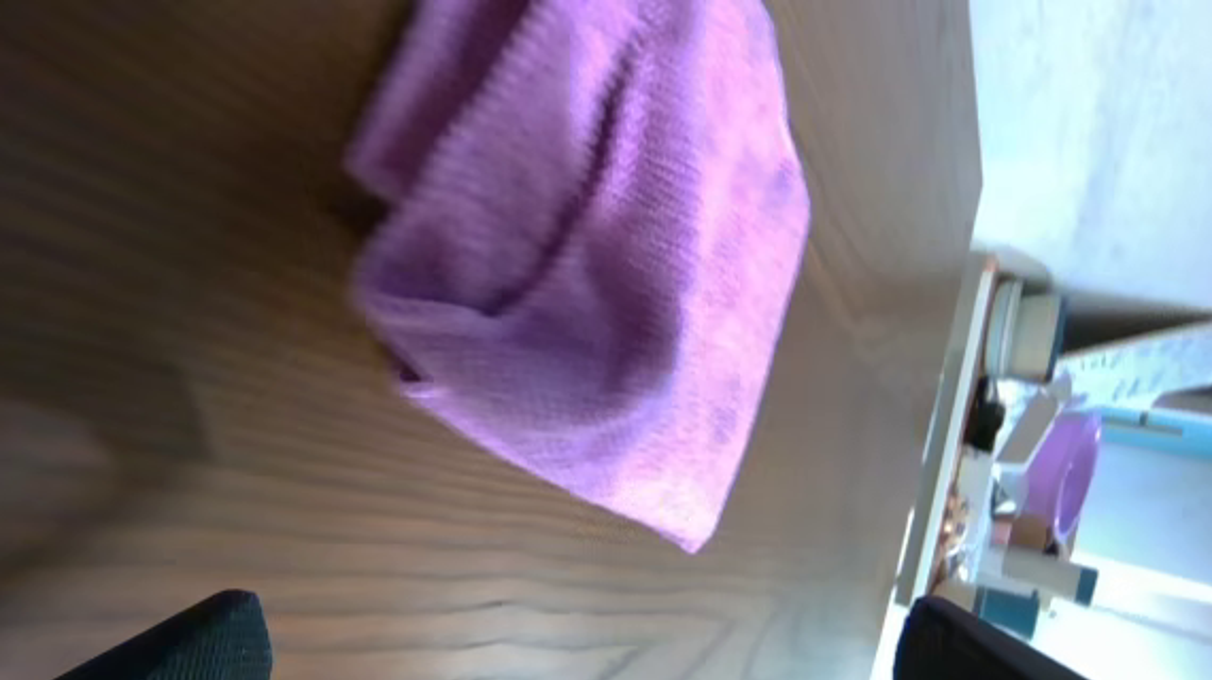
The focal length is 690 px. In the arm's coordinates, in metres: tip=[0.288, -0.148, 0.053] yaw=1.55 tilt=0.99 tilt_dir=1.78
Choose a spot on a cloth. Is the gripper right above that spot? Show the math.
Cloth: pixel (573, 149)
Where the gripper would land: (278, 506)
Gap right in the picture: about 0.039 m
Gap up in the picture: about 0.066 m
Picture right, in the arm's axes = (cos(yaw), sin(yaw)) = (cos(1.55), sin(1.55)) = (0.021, 1.000)
Picture up, in the arm's axes = (-sin(yaw), cos(yaw)) = (-1.000, 0.021)
Move = gap right * picture right + gap up * picture up = 0.039 * (0.021, 1.000) + 0.066 * (-1.000, 0.021) = (-0.065, 0.040) m
Goal = tip + move = (0.288, -0.148) + (-0.065, 0.040) = (0.223, -0.108) m
Distance to move = sqrt((-0.065)^2 + 0.040^2) = 0.076 m
Lined up (within 0.02 m)? 0.076 >= 0.02, so no
